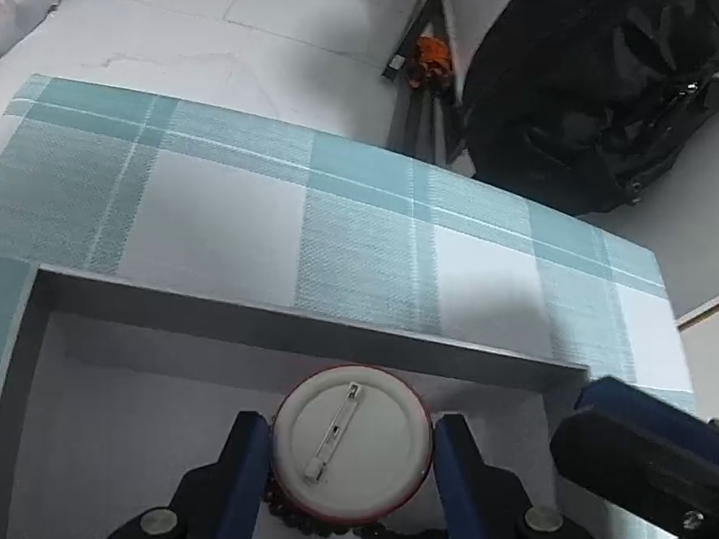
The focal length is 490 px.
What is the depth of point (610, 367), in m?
0.26
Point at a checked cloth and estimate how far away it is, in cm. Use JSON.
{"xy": [221, 196], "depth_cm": 21.2}
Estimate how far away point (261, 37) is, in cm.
94.9
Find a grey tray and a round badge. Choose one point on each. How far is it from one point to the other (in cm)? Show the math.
Grey tray: pixel (202, 350), depth ≈ 14.6 cm
Round badge: pixel (349, 443), depth ≈ 11.8 cm
Offset in the image plane ≈ 4.9 cm
Depth offset = 14.6 - 11.8 = 2.8 cm
Straight-line distance = √(offset in the image plane² + depth offset²) = √(4.9² + 2.8²) = 5.6 cm
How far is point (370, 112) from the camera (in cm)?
95.5
